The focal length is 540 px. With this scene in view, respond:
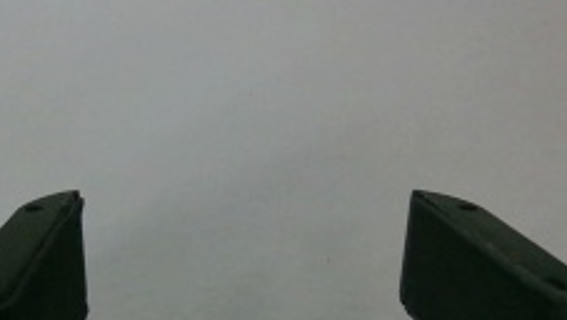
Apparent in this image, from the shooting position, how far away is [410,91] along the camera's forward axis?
0.20m

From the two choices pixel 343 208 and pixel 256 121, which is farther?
pixel 256 121

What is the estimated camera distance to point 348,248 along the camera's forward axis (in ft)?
0.52

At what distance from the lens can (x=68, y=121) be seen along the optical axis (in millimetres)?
197

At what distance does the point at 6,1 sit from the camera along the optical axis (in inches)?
9.77

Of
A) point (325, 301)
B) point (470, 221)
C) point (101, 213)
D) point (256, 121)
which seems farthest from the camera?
point (256, 121)

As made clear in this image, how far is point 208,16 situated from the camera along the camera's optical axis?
22.9cm

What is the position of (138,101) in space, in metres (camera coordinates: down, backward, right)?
(-0.022, -0.201, -0.055)

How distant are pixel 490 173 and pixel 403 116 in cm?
3.3

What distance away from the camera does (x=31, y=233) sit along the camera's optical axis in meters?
0.08

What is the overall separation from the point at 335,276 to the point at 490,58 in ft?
0.33

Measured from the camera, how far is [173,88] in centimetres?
20.4

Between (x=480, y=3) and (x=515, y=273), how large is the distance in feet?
0.55

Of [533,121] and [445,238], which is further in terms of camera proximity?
[533,121]

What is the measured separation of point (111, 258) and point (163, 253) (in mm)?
17

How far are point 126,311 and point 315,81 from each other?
0.10 metres

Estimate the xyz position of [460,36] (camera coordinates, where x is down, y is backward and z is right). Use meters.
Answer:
(-0.045, -0.211, 0.063)

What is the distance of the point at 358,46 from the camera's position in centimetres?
21.2

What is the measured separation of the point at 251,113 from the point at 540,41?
0.343ft

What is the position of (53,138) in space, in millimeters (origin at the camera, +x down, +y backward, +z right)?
(-8, -192, -85)

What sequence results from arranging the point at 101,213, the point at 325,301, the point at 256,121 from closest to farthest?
1. the point at 325,301
2. the point at 101,213
3. the point at 256,121

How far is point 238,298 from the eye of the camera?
150mm

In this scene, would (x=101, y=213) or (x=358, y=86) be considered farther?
(x=358, y=86)
